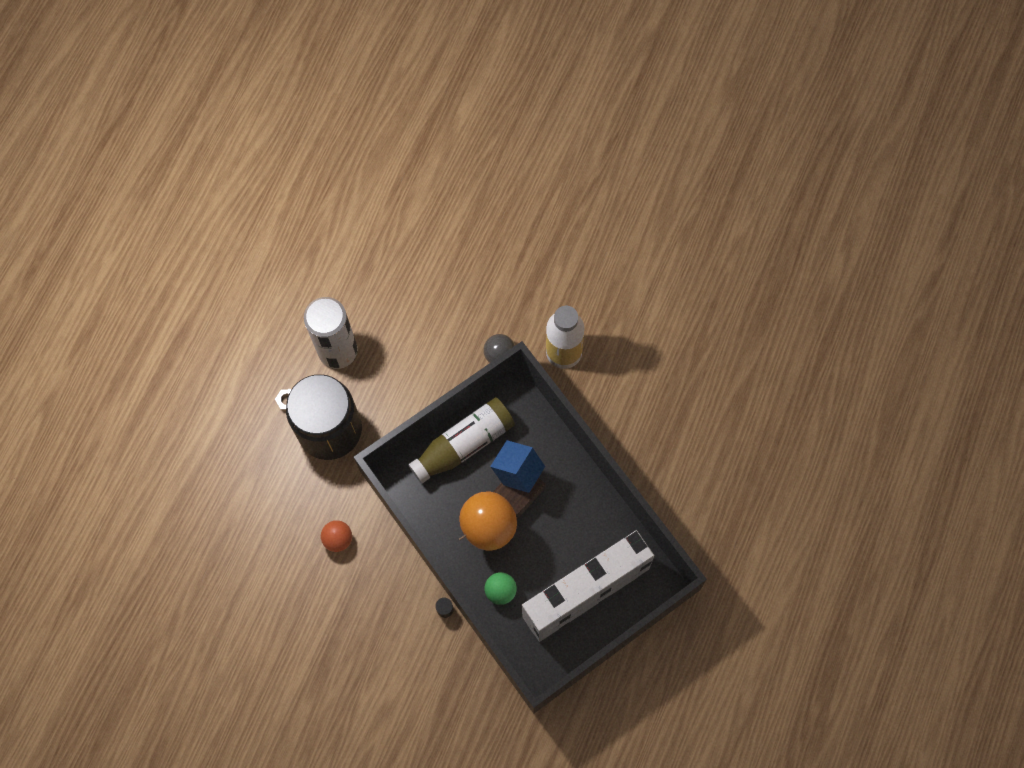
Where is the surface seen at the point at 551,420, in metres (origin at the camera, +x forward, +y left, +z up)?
(1.941, -0.052, -0.048)

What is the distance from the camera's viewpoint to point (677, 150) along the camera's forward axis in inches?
81.19

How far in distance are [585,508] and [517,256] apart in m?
0.361

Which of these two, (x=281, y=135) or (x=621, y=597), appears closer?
(x=621, y=597)

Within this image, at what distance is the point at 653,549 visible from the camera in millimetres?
1887

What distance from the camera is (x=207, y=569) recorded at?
1890 mm

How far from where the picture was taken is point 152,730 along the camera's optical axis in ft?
6.001

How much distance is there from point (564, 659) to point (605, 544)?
154 mm

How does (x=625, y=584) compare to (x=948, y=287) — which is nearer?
(x=625, y=584)

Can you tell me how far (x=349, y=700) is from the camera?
1.837 meters

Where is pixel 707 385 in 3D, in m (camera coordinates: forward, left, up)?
(1.956, -0.257, -0.002)

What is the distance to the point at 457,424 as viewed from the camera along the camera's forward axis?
190.6 centimetres

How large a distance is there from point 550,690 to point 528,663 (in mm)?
87

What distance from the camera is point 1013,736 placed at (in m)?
1.812

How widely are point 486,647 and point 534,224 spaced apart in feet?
1.899

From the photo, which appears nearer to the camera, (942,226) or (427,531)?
(427,531)

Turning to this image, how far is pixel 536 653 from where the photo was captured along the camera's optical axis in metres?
1.848
